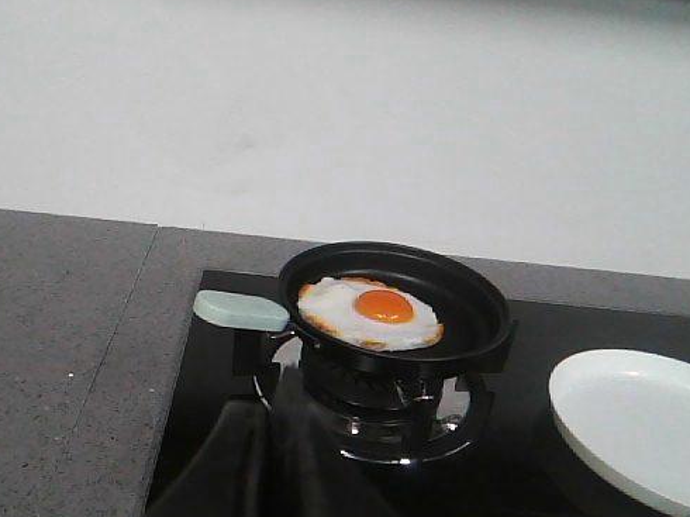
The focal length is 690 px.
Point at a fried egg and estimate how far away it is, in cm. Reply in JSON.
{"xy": [371, 314], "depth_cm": 48.8}
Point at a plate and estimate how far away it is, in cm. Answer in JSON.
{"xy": [640, 416], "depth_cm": 53.6}
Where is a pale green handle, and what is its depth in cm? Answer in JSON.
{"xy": [230, 310], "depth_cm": 39.9}
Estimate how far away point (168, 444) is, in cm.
45.9
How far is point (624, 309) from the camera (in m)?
0.704
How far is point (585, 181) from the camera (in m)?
0.737
